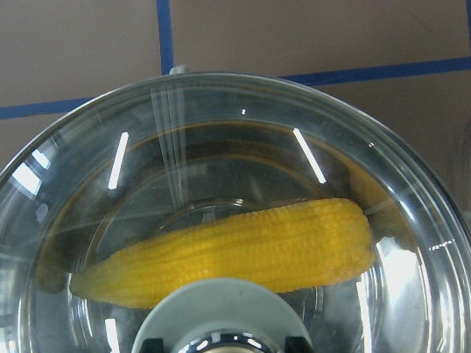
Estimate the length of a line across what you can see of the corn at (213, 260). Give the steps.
True size ~ 17.7 cm
Edges: (70, 285), (370, 234)
Size in pixels = sqrt((370 - 70)**2 + (285 - 234)**2) = 304 px
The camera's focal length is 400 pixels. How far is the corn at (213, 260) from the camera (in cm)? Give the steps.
Depth = focal length * true size / size in pixels = 400 * 17.7 / 304 = 23.3 cm
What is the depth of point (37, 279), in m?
0.232
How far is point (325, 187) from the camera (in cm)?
23.6
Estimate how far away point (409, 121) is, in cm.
31.1
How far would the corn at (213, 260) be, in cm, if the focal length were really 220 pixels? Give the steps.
Depth = focal length * true size / size in pixels = 220 * 17.7 / 304 = 12.8 cm
